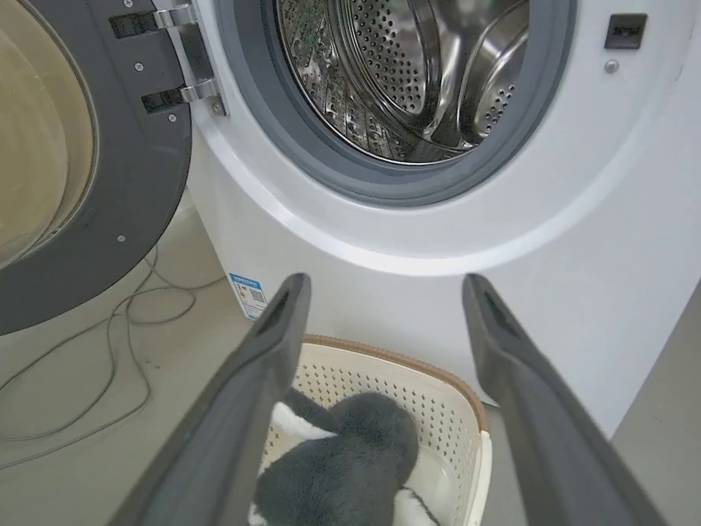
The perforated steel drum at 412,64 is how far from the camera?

Approximately 679mm.

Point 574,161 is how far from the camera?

Approximately 299mm.

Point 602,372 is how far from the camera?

Approximately 386mm.

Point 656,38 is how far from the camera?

Approximately 227mm.

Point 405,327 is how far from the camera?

Approximately 503mm.

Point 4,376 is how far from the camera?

Approximately 756mm.

